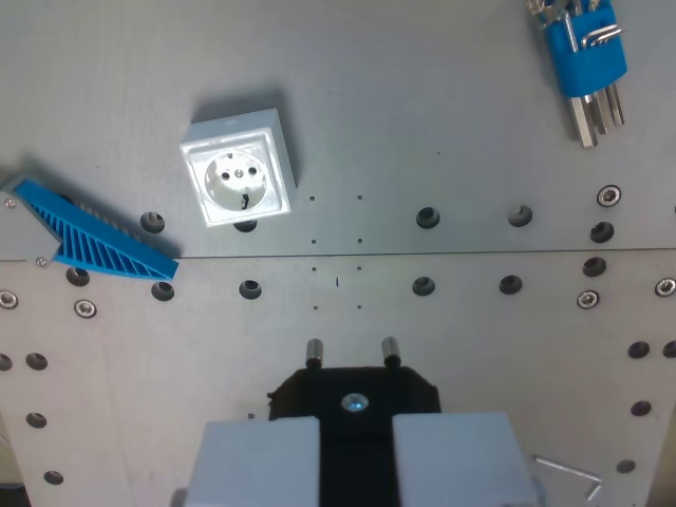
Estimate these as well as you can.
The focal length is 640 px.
What's the depth of the blue ribbed wedge @ (95, 241) in this frame?

Roughly 465 millimetres from the viewpoint.

Estimate depth: the white socket @ (238, 169).

Maybe 436 millimetres.

What's the z-distance of the grey metal plate @ (444, 127) from the camera?

About 460 millimetres.

Could you tell me how far apart the blue ribbed wedge @ (95, 241) and the spot at (483, 380) really are?

339 millimetres

Estimate the distance between the camera and the spot at (483, 380).

About 569 millimetres from the camera.

